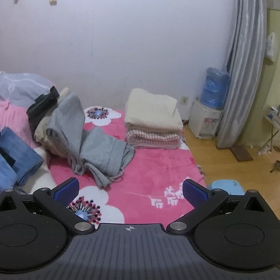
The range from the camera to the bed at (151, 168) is 61 cm.
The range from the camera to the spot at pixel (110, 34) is 123 cm.
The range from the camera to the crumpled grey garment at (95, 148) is 58 cm.
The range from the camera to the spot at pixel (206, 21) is 118 cm.
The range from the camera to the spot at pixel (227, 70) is 139 cm.
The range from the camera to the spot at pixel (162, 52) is 139 cm.
